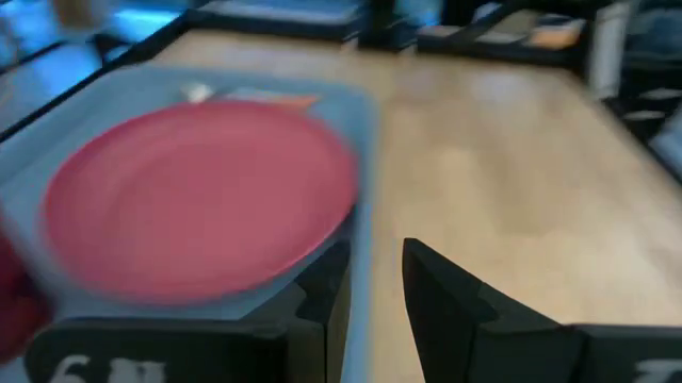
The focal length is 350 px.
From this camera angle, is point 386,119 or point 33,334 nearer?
point 33,334

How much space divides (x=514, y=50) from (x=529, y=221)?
450 mm

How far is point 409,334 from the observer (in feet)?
0.80

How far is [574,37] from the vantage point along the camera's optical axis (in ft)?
2.03

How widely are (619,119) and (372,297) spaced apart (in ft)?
1.61

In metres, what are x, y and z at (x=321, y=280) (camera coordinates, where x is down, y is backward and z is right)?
(0.018, -0.075, -0.005)

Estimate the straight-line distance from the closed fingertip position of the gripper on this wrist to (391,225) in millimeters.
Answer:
215

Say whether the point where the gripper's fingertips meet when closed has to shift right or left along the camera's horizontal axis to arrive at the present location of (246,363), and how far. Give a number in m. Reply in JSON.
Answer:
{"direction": "left", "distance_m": 0.020}

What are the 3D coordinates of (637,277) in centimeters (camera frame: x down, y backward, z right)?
(7.2, -29.8, 25.6)

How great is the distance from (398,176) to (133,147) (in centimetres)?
26.9

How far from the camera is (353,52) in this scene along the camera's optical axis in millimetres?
628

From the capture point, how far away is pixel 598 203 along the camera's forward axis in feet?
1.20

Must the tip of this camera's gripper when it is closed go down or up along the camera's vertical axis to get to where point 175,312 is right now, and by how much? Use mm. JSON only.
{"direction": "down", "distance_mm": 63}

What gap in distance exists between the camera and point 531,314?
61 millimetres

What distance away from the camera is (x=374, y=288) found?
27.0cm

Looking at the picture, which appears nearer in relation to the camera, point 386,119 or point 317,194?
point 317,194

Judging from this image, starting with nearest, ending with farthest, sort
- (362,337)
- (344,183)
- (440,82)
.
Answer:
(362,337) < (344,183) < (440,82)

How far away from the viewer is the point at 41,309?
0.22 meters

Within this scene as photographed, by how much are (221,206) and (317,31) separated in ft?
1.52

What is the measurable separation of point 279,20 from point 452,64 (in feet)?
1.10

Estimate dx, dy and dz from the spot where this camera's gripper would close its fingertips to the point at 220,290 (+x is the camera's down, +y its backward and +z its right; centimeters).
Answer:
(4.4, -11.7, -9.2)

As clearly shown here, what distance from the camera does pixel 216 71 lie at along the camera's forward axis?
0.47 meters

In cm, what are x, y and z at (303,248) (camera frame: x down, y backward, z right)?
(4.1, -26.4, -3.1)

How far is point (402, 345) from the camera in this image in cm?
23.7

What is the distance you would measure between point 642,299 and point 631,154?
245mm

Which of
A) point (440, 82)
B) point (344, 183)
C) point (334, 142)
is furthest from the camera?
point (440, 82)
